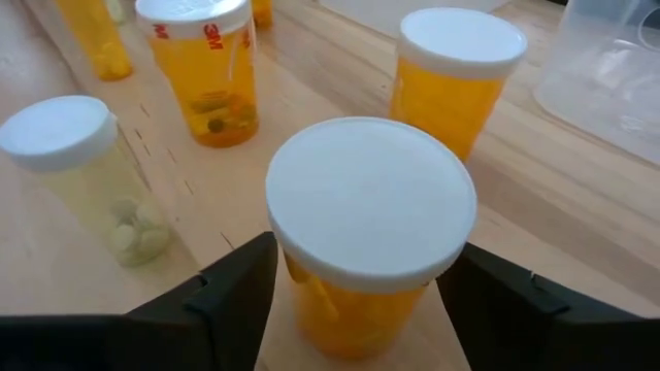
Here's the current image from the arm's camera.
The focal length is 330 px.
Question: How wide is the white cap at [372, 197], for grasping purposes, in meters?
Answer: About 0.04 m across.

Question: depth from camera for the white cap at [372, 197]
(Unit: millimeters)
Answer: Maybe 68 mm.

